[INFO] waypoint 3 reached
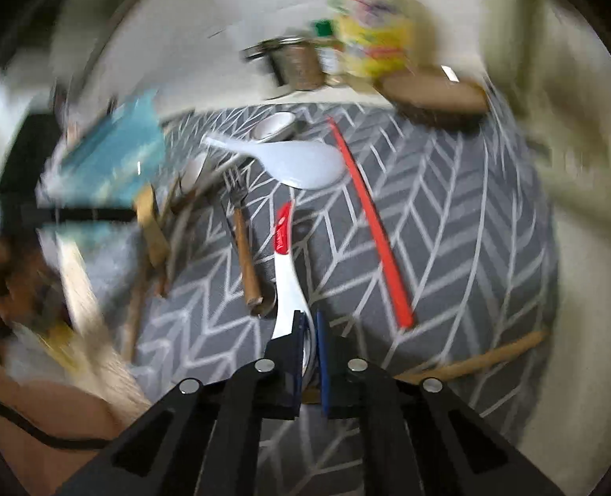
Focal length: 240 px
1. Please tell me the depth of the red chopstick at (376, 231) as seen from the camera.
0.154 m
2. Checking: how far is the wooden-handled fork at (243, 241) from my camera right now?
0.176 m
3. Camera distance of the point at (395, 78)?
0.228 m
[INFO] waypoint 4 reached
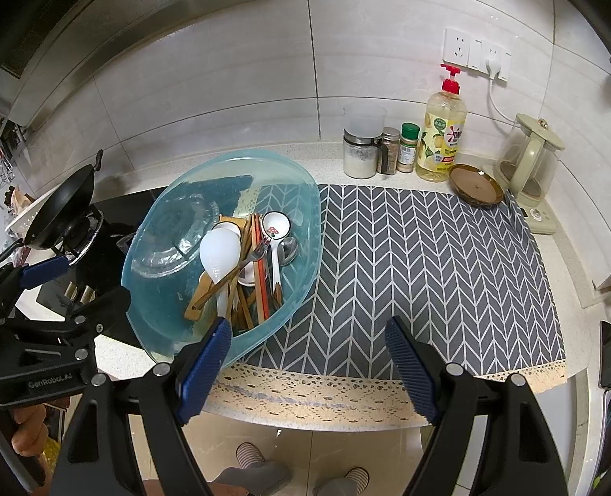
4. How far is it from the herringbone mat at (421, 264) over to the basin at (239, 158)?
0.346 m
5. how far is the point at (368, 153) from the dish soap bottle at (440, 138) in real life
0.157 m
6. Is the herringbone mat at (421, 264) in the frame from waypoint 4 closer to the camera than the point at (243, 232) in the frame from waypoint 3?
no
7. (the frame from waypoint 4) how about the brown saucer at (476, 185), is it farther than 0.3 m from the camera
yes
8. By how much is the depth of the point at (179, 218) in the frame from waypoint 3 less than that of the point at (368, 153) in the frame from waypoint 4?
0.223 m
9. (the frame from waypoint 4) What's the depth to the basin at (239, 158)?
0.380 m
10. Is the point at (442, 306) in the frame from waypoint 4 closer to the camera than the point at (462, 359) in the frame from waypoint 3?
no
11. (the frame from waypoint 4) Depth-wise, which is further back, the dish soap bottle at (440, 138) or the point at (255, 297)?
the dish soap bottle at (440, 138)
